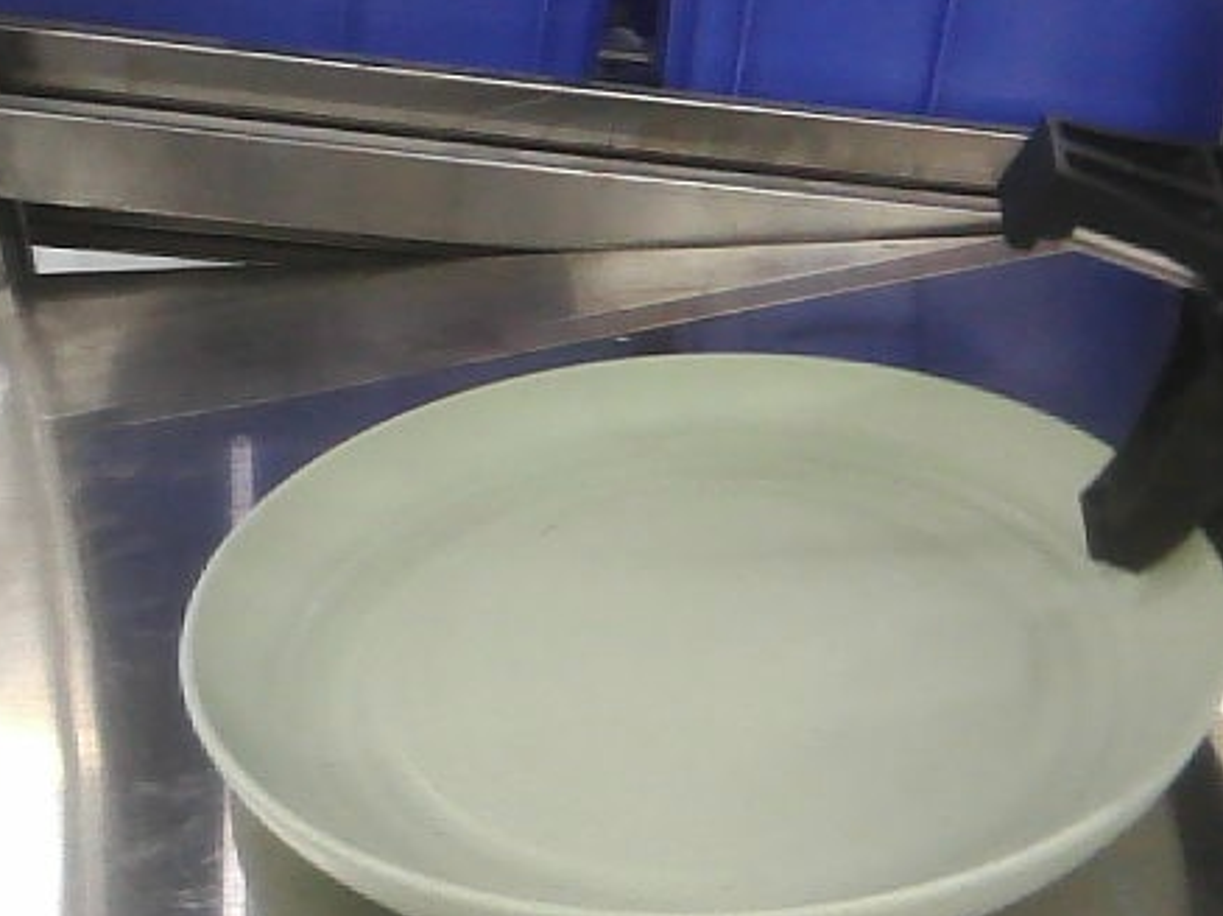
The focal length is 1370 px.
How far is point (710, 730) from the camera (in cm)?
29.2
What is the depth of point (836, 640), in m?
0.323
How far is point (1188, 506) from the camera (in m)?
0.295
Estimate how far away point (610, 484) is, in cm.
40.0
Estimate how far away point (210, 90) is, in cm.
63.1
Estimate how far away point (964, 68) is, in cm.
69.3
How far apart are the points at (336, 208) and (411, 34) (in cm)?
15.1
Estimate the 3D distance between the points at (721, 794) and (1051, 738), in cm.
7.3
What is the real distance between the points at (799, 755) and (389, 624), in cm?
11.1
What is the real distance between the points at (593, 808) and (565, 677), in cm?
4.5
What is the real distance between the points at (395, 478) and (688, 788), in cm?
14.0
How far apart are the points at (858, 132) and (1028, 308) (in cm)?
14.7
